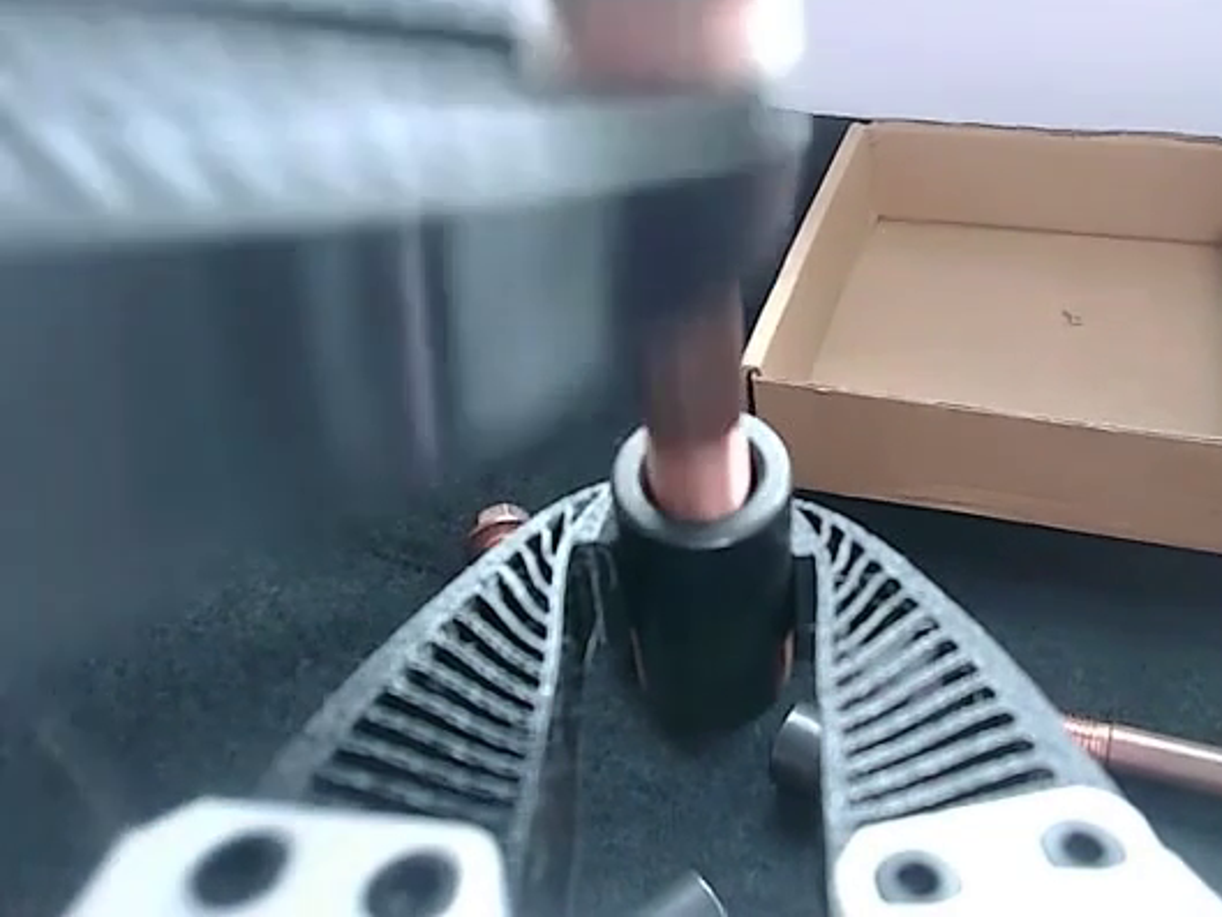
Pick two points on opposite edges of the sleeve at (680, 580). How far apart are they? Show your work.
True size: about 2.0 cm
Edges: (617, 584), (794, 573)
Apparent size = sqrt((794 - 617)^2 + (584 - 573)^2) = 177 px
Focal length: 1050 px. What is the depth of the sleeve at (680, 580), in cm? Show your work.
Distance from the camera = focal length * true size / apparent size = 1050 * 2.0 / 177 = 11.9 cm
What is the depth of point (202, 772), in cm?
25.1
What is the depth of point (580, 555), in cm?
11.5
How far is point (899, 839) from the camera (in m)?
0.077
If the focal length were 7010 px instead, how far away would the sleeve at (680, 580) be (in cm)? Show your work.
Distance from the camera = focal length * true size / apparent size = 7010 * 2.0 / 177 = 79.2 cm
